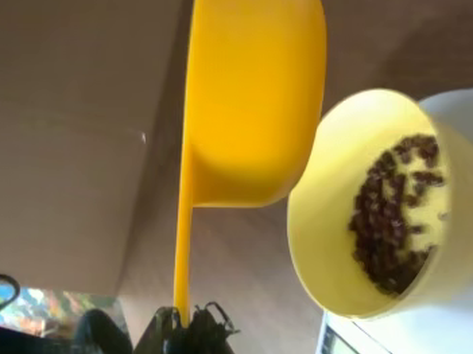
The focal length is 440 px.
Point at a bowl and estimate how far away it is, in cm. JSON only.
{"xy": [376, 116], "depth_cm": 24.3}
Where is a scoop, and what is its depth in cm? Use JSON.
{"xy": [256, 30], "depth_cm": 10.2}
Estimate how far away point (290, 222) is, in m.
0.28
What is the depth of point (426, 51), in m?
0.31
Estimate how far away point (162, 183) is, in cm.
85.8
